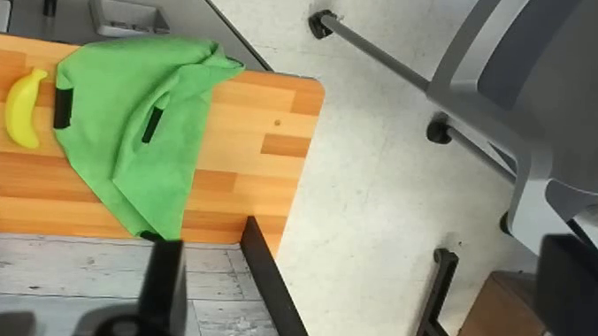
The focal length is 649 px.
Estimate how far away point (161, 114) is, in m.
0.714
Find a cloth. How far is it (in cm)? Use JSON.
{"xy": [139, 118], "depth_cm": 70.5}
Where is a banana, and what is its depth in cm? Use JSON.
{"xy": [24, 109], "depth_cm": 70.6}
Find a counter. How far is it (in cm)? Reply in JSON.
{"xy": [255, 172], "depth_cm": 79.9}
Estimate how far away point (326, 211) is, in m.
1.518
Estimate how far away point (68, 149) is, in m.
0.739
